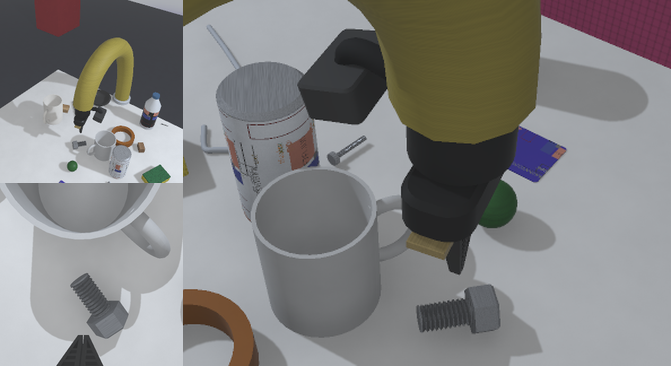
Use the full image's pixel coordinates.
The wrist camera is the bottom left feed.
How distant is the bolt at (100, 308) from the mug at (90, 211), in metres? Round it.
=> 0.08 m
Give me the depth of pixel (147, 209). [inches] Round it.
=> 7 in
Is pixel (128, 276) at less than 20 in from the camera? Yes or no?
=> yes
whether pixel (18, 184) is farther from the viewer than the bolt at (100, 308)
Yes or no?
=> no
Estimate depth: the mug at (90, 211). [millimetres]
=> 182 mm
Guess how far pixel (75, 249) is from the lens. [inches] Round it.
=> 8 in
